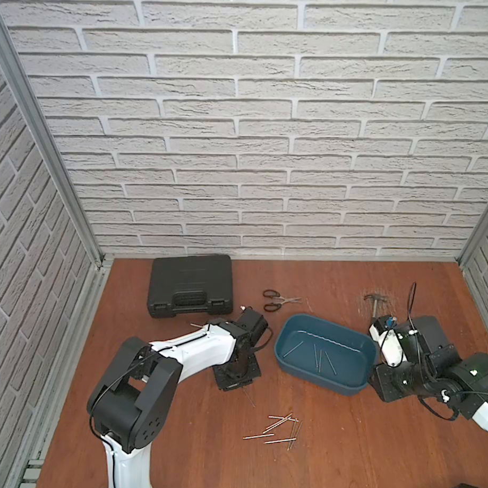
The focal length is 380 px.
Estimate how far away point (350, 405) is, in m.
0.928
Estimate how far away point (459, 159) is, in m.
1.008
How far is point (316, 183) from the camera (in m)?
1.066
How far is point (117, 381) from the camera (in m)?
0.523
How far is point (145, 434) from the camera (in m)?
0.510
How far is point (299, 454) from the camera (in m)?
0.854
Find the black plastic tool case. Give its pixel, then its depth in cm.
(198, 283), 110.6 cm
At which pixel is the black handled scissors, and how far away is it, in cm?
(272, 293), 114.1 cm
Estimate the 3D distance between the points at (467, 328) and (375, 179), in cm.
48.7
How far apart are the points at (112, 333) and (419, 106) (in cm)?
96.2
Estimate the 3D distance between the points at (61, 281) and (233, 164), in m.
0.573
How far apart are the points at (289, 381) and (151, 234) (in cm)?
63.0
